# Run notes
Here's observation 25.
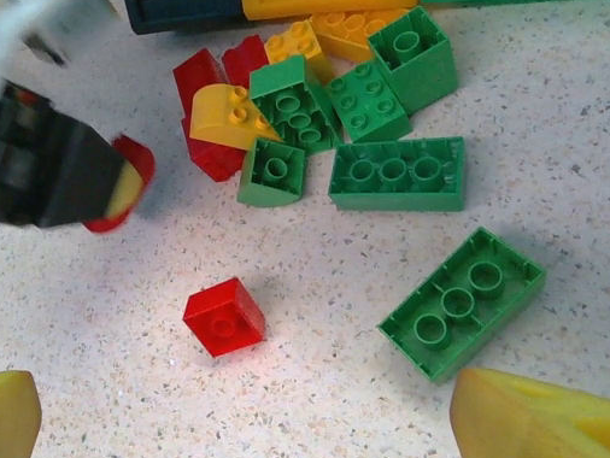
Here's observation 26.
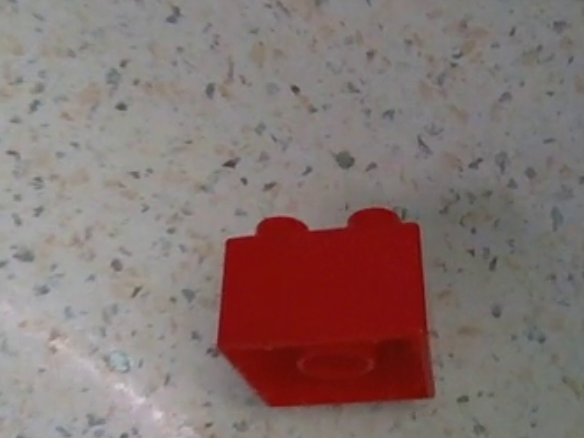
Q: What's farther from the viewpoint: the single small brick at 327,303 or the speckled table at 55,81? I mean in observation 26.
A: The speckled table.
